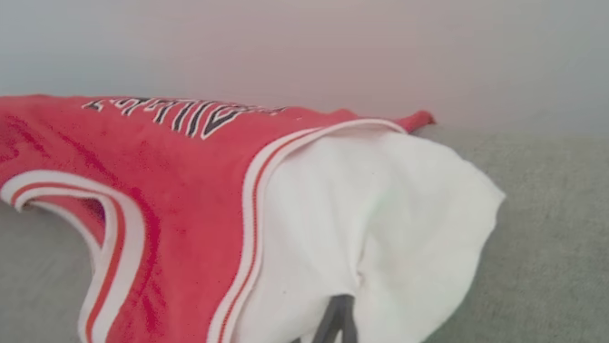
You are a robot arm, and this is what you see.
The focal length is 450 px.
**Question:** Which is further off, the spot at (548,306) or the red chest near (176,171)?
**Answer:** the red chest near (176,171)

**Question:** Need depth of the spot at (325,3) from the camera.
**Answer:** 15.1 in

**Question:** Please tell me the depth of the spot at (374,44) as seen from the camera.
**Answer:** 15.6 in

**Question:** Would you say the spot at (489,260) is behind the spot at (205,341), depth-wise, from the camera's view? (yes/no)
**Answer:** yes

